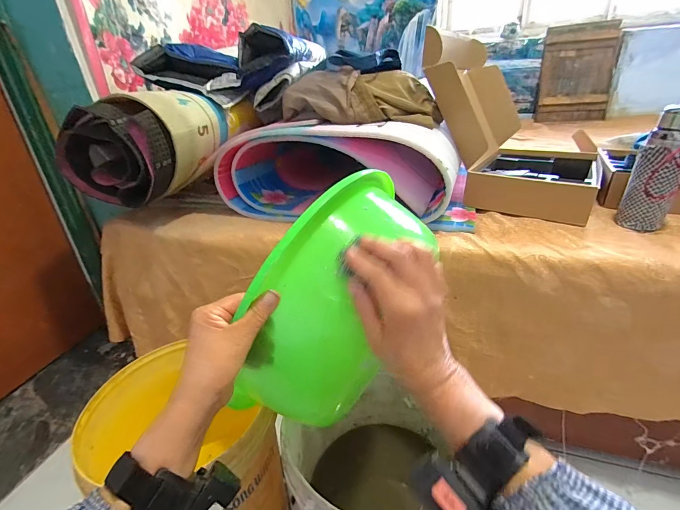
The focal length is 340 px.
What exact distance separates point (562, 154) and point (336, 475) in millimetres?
1030

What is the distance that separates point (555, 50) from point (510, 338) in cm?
195.4

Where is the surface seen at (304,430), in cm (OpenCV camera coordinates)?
(-6.3, 30.9, 59.6)

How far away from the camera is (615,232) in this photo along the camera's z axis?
0.681m

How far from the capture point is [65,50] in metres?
0.926

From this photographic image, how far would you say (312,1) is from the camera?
6.857 feet

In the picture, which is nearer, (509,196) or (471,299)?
(471,299)

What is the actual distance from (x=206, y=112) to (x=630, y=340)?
39.78 inches

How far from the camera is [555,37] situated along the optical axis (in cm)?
185.0

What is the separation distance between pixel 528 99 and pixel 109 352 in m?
2.454

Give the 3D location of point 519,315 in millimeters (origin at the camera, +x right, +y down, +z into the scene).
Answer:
(346, 117, 654)

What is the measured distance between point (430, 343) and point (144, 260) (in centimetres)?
87.7

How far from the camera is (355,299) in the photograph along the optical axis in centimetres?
31.6

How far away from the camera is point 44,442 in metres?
0.958

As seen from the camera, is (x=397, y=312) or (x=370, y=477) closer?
(x=397, y=312)

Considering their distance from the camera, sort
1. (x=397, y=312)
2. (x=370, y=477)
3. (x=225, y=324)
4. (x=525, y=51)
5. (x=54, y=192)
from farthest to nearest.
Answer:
(x=525, y=51)
(x=54, y=192)
(x=370, y=477)
(x=225, y=324)
(x=397, y=312)

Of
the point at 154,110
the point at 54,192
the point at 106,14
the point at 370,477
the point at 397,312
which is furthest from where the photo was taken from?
the point at 54,192

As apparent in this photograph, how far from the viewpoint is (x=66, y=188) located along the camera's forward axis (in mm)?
1059

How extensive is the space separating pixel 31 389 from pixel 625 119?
298.6 cm

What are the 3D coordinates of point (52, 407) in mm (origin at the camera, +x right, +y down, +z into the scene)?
(-856, 455, 1010)

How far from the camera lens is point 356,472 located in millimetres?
668

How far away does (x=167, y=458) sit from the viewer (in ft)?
0.872

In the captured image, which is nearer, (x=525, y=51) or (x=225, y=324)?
(x=225, y=324)
